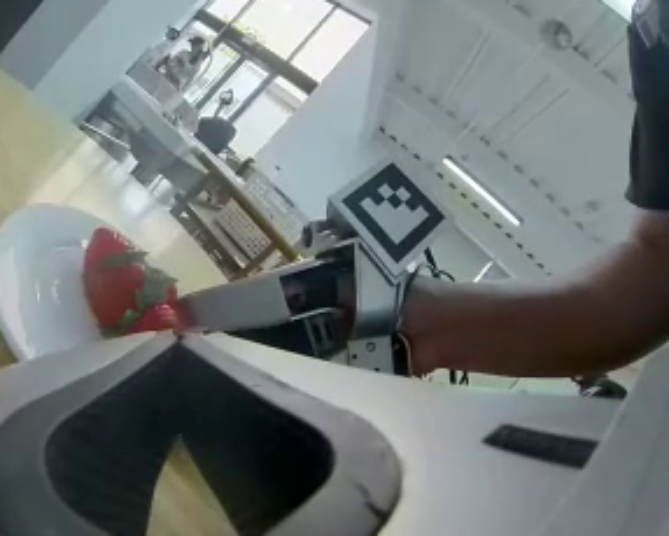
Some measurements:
**Question:** Find the distance between the spot at pixel x=374, y=89 and the camera. In m, please.
**Answer:** It's about 3.94 m away.

**Question:** what depth is the spot at pixel x=313, y=276 at
In m, please.
**Answer:** Around 0.23 m.

**Question:** Estimate how far from the lens the spot at pixel x=495, y=161 is. In m, please.
**Answer:** Looks like 4.06 m.

**Question:** What is the true 3D distance from the spot at pixel x=313, y=276 to the spot at pixel x=374, y=89 in m?
**Answer:** Looks like 4.27 m.

**Question:** the depth at the spot at pixel x=458, y=120 in m?
**Answer:** Approximately 3.88 m.

**Question:** camera to the spot at pixel x=427, y=22 distance pls
In m, please.
**Answer:** Estimated at 2.64 m.

**Question:** In this image, is the spot at pixel x=451, y=47 over 4 m away from the camera? (Y/N)
**Answer:** N

